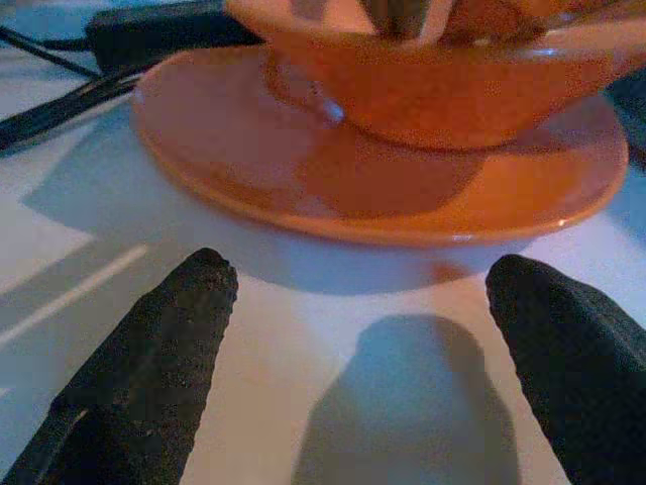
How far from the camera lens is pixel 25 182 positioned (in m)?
0.17

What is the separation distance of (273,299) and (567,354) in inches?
3.05

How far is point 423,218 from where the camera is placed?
0.14 metres

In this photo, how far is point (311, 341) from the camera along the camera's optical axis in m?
0.11

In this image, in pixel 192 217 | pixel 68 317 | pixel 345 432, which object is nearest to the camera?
pixel 345 432

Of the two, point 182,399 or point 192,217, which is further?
point 192,217

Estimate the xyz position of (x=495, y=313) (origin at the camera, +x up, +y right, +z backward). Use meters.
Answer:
(-0.016, 0.040, -0.096)

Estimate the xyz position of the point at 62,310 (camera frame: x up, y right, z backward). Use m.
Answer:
(-0.020, -0.080, -0.123)

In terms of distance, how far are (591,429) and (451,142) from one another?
0.12m

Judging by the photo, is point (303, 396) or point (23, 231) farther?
point (23, 231)

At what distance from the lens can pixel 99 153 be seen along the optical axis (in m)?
0.19

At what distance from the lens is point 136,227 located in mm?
149

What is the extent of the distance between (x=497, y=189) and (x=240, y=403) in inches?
4.46

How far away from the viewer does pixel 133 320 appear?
0.230 feet

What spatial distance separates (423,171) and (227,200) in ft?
0.25

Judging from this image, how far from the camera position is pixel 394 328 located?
0.12 meters

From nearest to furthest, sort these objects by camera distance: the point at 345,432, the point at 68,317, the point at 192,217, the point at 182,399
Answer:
the point at 182,399 → the point at 345,432 → the point at 68,317 → the point at 192,217

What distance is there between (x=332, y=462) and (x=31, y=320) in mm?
98

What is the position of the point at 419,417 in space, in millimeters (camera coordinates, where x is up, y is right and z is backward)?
(-41, 22, -96)

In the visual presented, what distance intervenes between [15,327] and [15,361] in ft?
0.04

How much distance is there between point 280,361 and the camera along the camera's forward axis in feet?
0.35

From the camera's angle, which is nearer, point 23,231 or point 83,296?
point 83,296

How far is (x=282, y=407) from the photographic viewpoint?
0.321 ft
